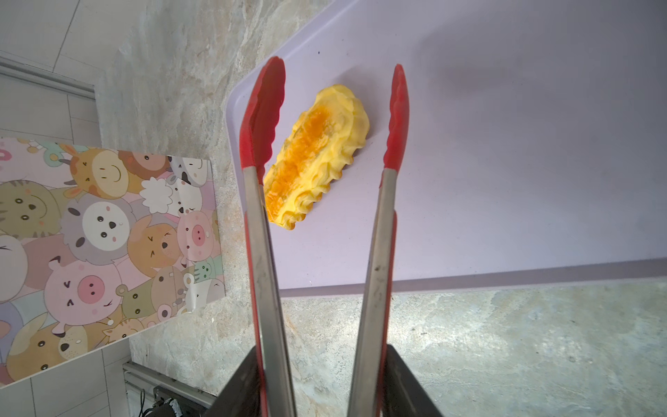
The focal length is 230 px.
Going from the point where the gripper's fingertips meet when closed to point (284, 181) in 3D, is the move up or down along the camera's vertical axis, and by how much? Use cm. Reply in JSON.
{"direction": "up", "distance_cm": 9.0}

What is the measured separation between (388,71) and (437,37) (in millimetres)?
42

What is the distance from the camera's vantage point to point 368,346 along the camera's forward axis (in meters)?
0.077

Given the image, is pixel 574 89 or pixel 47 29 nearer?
pixel 574 89

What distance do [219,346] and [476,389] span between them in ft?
1.213

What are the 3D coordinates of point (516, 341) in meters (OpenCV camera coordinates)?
(0.151, 0.083, 0.179)

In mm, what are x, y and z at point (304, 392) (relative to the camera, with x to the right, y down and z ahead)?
(-21, 200, 301)

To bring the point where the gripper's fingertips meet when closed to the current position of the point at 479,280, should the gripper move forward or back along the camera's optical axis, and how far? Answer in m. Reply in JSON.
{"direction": "forward", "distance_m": 0.090}

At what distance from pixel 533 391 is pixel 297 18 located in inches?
15.62

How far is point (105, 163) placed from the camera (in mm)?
268

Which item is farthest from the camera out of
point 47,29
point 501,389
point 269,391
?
point 47,29

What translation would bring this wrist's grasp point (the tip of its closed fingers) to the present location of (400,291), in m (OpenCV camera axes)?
(0.073, 0.005, 0.117)

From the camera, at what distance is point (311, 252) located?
276 millimetres

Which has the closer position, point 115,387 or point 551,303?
point 551,303

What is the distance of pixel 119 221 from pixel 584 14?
428 millimetres

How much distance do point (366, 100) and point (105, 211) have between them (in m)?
0.301

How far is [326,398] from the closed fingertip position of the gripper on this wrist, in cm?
23.8

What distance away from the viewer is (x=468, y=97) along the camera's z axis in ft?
0.597

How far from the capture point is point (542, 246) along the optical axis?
0.165m

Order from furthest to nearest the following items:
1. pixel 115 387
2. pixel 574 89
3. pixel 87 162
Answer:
pixel 115 387, pixel 87 162, pixel 574 89

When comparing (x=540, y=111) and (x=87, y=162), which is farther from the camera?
(x=87, y=162)

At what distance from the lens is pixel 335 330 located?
268 mm

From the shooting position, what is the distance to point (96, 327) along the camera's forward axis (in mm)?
246

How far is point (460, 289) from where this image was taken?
18.5 cm

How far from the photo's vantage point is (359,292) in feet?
0.776

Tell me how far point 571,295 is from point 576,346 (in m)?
0.034

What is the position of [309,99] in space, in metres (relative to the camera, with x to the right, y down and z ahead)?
(-0.014, -0.132, 0.262)
